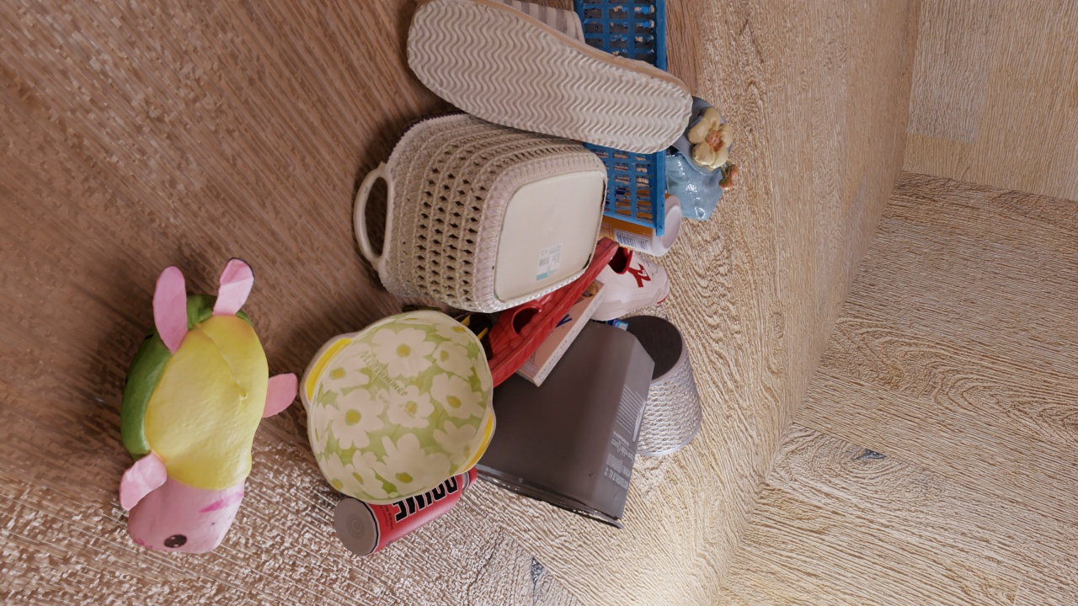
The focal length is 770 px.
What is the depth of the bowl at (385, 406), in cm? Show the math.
Edge pixels: (299, 398), (492, 398)
Real size parallel to the image plane ≈ 18.4 cm
Size in pixels = 492 − 299 = 193 px
Depth = focal length × real size / size in pixels = 770 × 18.4 / 193 = 73.4 cm
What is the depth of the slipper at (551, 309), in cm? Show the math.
Edge pixels: (615, 242), (493, 384)
Real size parallel to the image plane ≈ 21.6 cm
Size in pixels = √((615 − 493)² + (384 − 242)²) = 187 px
Depth = focal length × real size / size in pixels = 770 × 21.6 / 187 = 88.9 cm
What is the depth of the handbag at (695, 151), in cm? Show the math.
Edge pixels: (726, 123), (682, 215)
Real size parallel to the image plane ≈ 16.0 cm
Size in pixels = √((726 − 682)² + (215 − 123)²) = 102 px
Depth = focal length × real size / size in pixels = 770 × 16.0 / 102 = 120.8 cm
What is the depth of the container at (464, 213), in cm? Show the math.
Edge pixels: (352, 213), (602, 213)
Real size parallel to the image plane ≈ 24.7 cm
Size in pixels = 602 − 352 = 250 px
Depth = focal length × real size / size in pixels = 770 × 24.7 / 250 = 76.1 cm
